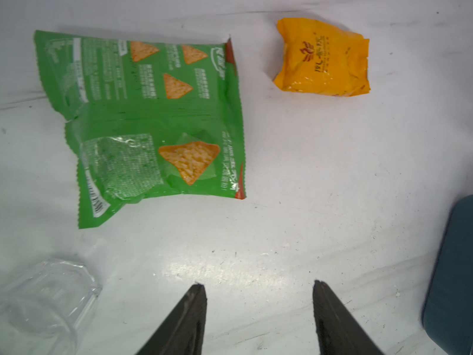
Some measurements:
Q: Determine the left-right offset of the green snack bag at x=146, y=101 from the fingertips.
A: Left by 7.0 centimeters.
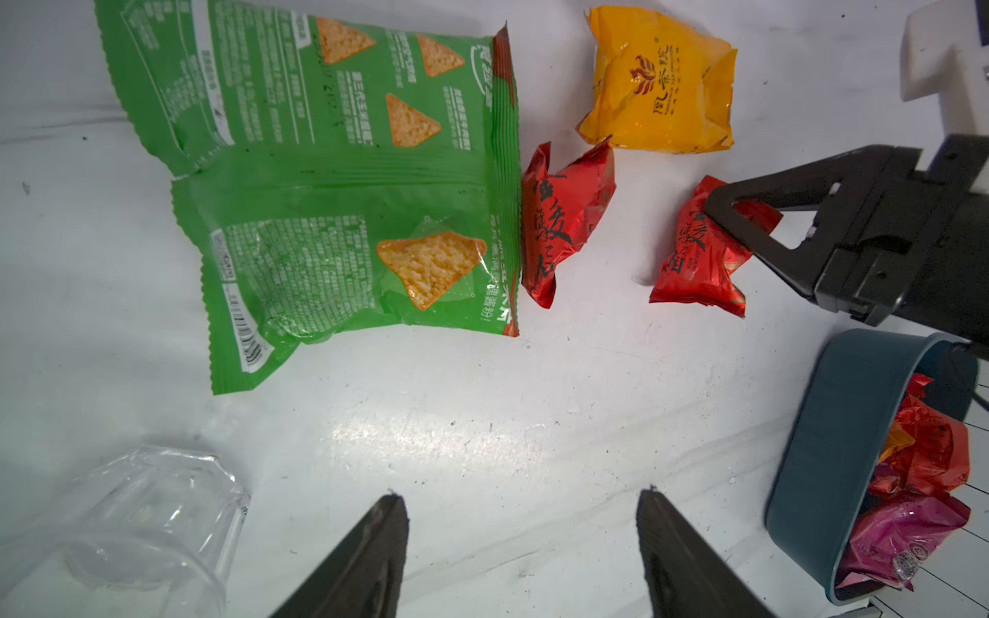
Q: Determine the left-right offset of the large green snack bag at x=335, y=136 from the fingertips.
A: Left by 5.7 centimeters.
